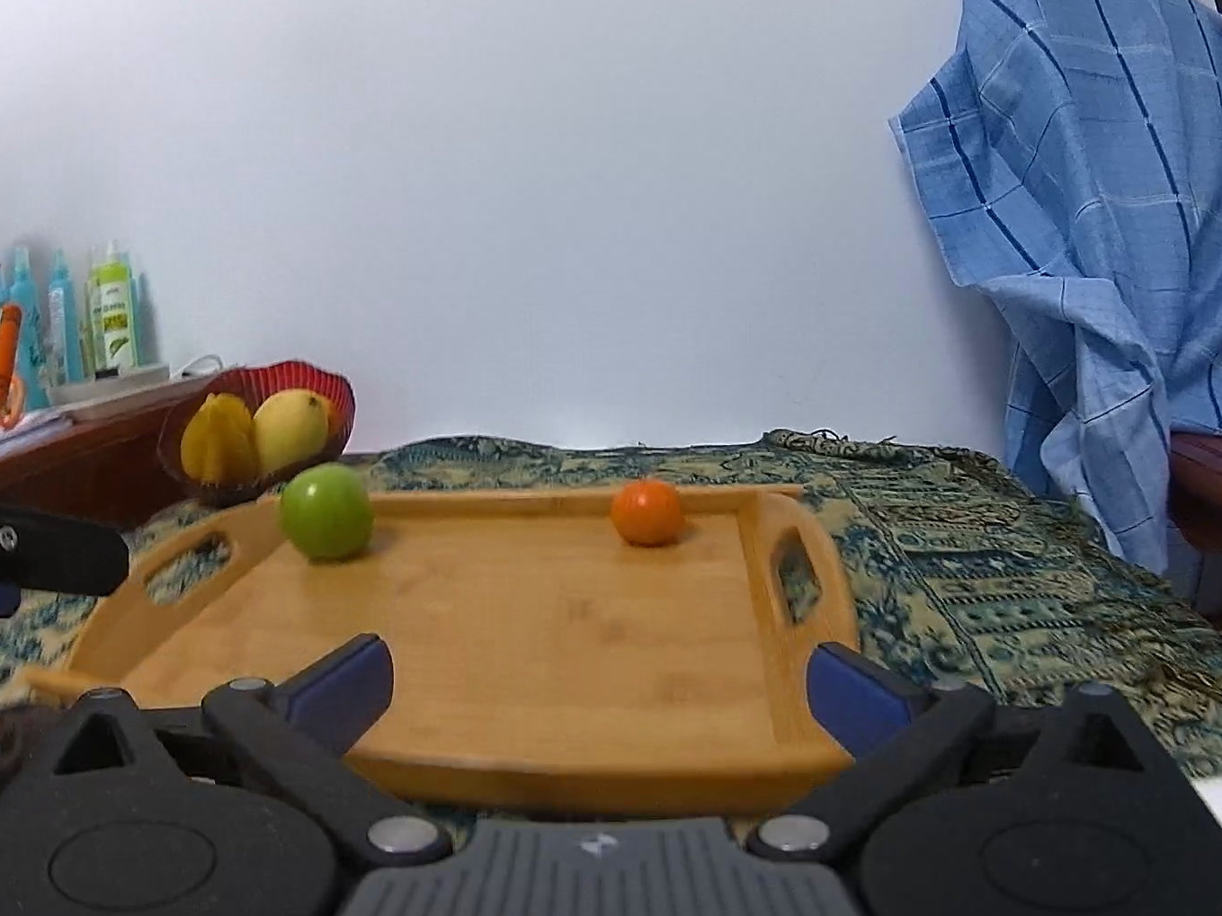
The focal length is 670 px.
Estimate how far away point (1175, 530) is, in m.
0.47
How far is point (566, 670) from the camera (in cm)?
27.2
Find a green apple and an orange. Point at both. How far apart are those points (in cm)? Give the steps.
Green apple: at (327, 518), depth: about 37.2 cm
Orange: at (646, 513), depth: about 37.4 cm
Difference in the image plane: about 18.7 cm
Depth difference = 37.4 - 37.2 = 0.2 cm
Distance = sqrt(difference in the image plane^2 + depth difference^2) = sqrt(18.7^2 + 0.2^2) = 18.7 cm
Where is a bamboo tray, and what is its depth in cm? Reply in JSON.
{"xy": [572, 668], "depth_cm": 27.2}
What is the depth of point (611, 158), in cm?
71.5
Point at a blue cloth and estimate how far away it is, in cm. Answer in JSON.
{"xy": [1101, 161], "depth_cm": 50.3}
